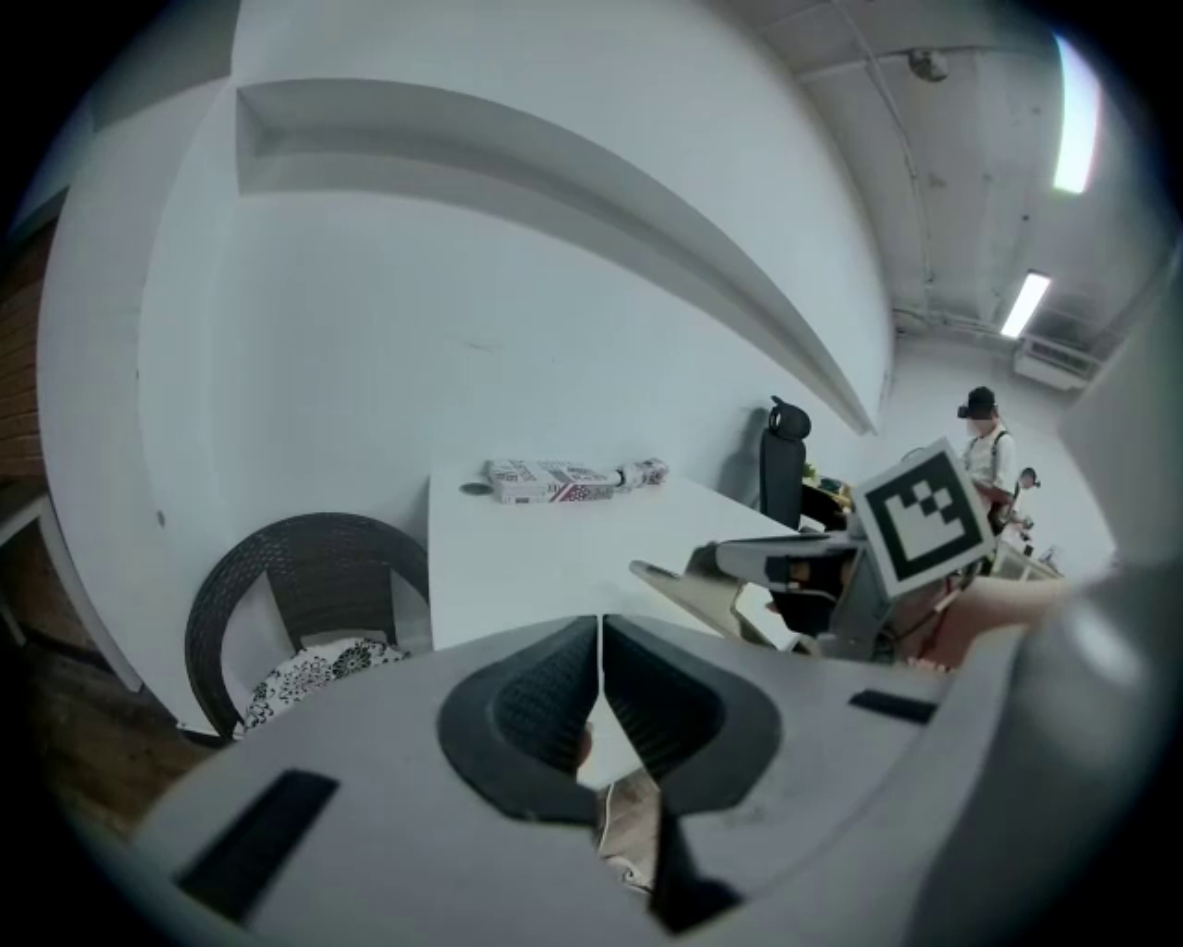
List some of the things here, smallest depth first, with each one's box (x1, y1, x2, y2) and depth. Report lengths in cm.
- white patterned box: [486, 459, 619, 505], 53.2 cm
- black office chair: [760, 396, 845, 531], 113.2 cm

